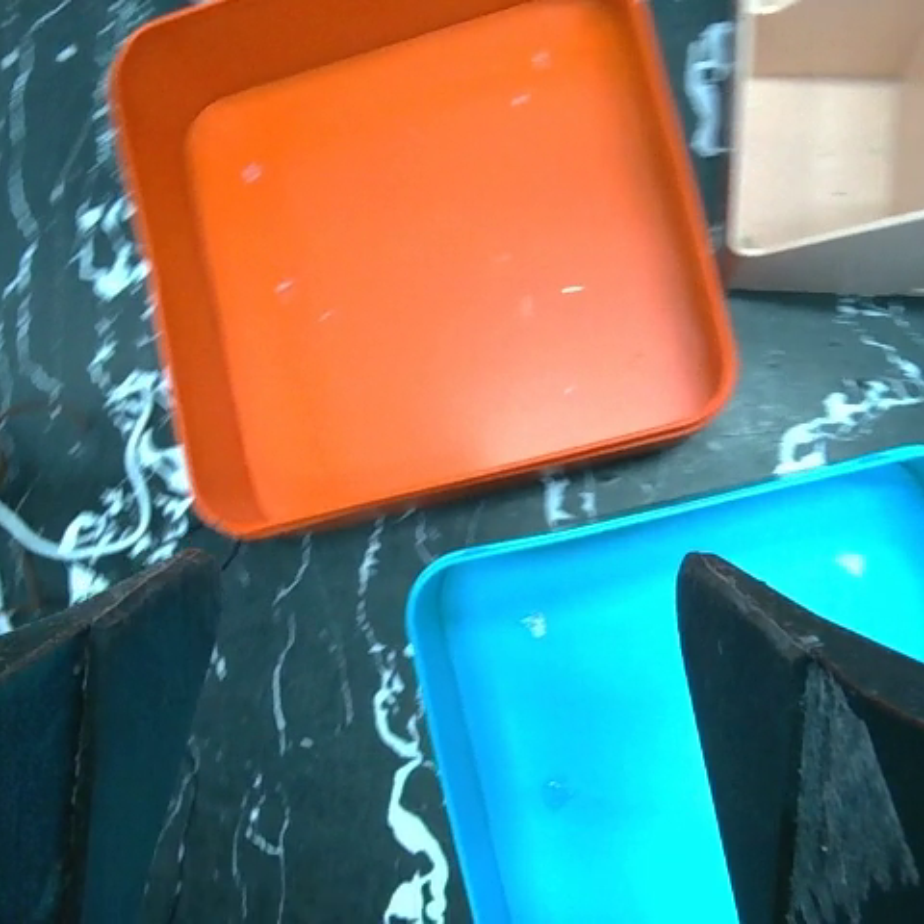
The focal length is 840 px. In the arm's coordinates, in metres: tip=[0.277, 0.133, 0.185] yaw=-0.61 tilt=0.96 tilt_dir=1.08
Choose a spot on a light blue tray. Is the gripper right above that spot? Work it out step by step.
Light blue tray: pixel (872, 534)
Going straight down, the gripper lands at: (522, 553)
Error right in the picture ≈ 0.121 m
Error up in the picture ≈ 0.005 m
Picture right, in the arm's axes = (cos(yaw), sin(yaw)) = (cos(-0.61), sin(-0.61)) = (0.820, -0.573)
Picture up, in the arm's axes = (-sin(yaw), cos(yaw)) = (0.573, 0.820)
Move = error right · picture right + error up · picture up = 0.121 · (0.820, -0.573) + 0.005 · (0.573, 0.820) = (0.102, -0.065) m
New position = tip + move = (0.277, 0.133) + (0.102, -0.065) = (0.379, 0.068) m
Length of the move = √(0.102² + (-0.065)²) = 0.121 m
Lined up (within 0.02 m)? 0.121 ≥ 0.02, so no
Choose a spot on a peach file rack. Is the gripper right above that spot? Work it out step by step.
Peach file rack: pixel (890, 87)
Going straight down, the gripper lands at: (522, 553)
Error right in the picture ≈ 0.133 m
Error up in the picture ≈ 0.168 m
Picture right, in the arm's axes = (cos(yaw), sin(yaw)) = (cos(-0.61), sin(-0.61)) = (0.820, -0.573)
Picture up, in the arm's axes = (-sin(yaw), cos(yaw)) = (0.573, 0.820)
Move = error right · picture right + error up · picture up = 0.133 · (0.820, -0.573) + 0.168 · (0.573, 0.820) = (0.205, 0.062) m
New position = tip + move = (0.277, 0.133) + (0.205, 0.062) = (0.482, 0.195) m
Length of the move = √(0.205² + 0.062²) = 0.214 m
Lined up (within 0.02 m)? 0.214 ≥ 0.02, so no
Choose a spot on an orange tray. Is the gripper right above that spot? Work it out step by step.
Orange tray: pixel (441, 318)
Going straight down, the gripper lands at: (522, 553)
Error right in the picture ≈ -0.036 m
Error up in the picture ≈ 0.090 m
Picture right, in the arm's axes = (cos(yaw), sin(yaw)) = (cos(-0.61), sin(-0.61)) = (0.820, -0.573)
Picture up, in the arm's axes = (-sin(yaw), cos(yaw)) = (0.573, 0.820)
Move = error right · picture right + error up · picture up = -0.036 · (0.820, -0.573) + 0.090 · (0.573, 0.820) = (0.022, 0.094) m
New position = tip + move = (0.277, 0.133) + (0.022, 0.094) = (0.299, 0.227) m
Length of the move = √(0.022² + 0.094²) = 0.097 m
Lined up (within 0.02 m)? 0.097 ≥ 0.02, so no
